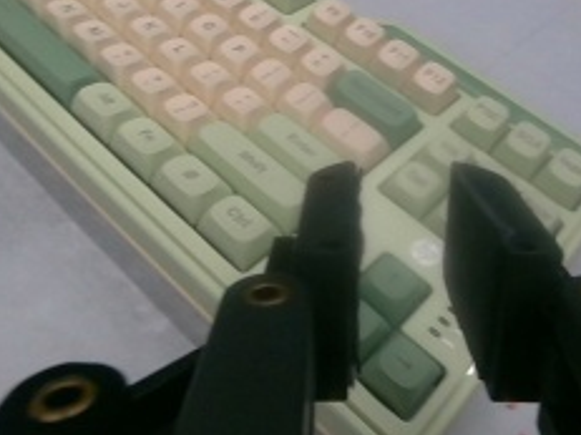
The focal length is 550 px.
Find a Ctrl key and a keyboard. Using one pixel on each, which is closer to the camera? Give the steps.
Ctrl key: pixel (235, 227), depth: about 17.0 cm
Keyboard: pixel (194, 76), depth: about 20.9 cm
Compare the depths: 17.0 < 20.9
Answer: Ctrl key
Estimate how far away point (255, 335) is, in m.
0.066
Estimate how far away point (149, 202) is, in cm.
17.9
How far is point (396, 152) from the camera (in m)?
0.209
